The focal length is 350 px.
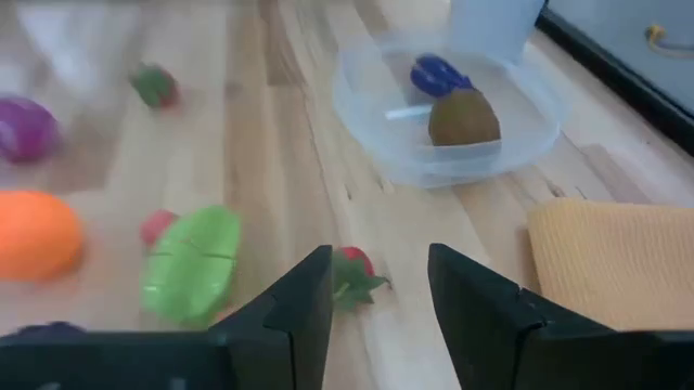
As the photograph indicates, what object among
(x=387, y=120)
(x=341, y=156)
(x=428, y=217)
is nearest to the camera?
(x=428, y=217)

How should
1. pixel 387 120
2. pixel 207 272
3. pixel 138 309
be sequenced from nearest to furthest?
pixel 207 272 < pixel 138 309 < pixel 387 120

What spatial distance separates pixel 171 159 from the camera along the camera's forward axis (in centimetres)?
28.7

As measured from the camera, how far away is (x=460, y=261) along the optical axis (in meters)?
0.09

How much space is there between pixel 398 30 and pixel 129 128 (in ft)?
1.08

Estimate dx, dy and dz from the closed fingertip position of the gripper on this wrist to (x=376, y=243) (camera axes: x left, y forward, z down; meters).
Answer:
(-0.009, 0.132, 0.012)

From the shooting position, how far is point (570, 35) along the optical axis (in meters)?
0.42

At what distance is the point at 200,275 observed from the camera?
7.21 inches

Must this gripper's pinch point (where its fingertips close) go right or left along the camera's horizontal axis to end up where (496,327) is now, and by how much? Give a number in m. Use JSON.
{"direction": "right", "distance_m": 0.017}

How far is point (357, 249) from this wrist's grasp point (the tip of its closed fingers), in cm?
9.8

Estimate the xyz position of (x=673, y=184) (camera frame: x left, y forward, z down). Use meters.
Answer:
(-0.267, 0.286, -0.011)

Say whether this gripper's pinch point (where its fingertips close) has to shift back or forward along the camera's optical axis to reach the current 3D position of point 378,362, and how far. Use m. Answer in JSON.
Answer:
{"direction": "forward", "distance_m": 0.083}

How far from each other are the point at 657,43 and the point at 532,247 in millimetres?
3114

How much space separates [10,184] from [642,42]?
3.28m

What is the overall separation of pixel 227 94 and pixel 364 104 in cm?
13.7

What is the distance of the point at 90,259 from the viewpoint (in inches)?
8.91

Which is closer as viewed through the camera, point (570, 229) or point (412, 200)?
point (570, 229)

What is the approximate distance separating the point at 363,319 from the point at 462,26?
0.33 m

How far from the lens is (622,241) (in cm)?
20.6

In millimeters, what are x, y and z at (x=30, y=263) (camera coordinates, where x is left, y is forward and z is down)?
(180, 197, 37)

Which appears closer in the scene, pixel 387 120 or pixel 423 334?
pixel 423 334

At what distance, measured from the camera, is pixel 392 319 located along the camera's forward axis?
8.18 inches

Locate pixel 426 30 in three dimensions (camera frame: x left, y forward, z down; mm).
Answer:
(-100, 450, -214)

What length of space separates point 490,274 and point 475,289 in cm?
1.0

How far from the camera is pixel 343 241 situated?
0.24 m

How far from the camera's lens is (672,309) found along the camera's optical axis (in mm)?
184

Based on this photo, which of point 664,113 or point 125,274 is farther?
point 664,113
